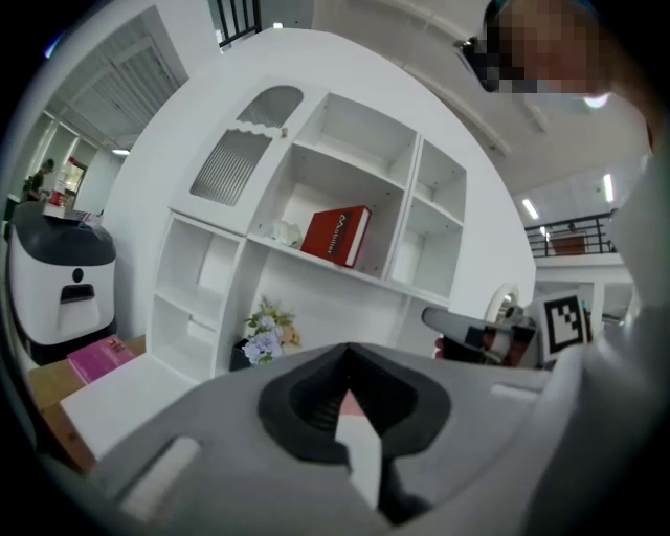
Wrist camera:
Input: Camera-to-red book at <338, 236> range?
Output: In this image, the depth of the red book at <338, 236> is roughly 45.2 centimeters.
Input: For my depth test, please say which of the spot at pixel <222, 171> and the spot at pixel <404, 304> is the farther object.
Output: Of the spot at pixel <222, 171> and the spot at pixel <404, 304>, the one with the larger depth is the spot at pixel <404, 304>.
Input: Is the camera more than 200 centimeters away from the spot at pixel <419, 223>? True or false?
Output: False.
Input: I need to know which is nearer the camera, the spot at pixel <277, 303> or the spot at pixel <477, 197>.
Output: In the comparison between the spot at pixel <277, 303> and the spot at pixel <477, 197>, the closer to the camera is the spot at pixel <277, 303>.
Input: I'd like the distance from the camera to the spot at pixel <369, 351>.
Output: From where the picture was taken, the spot at pixel <369, 351> is about 9.0 centimeters away.
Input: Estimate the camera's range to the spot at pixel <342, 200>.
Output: The distance from the camera to the spot at pixel <342, 200> is 68.7 centimeters.
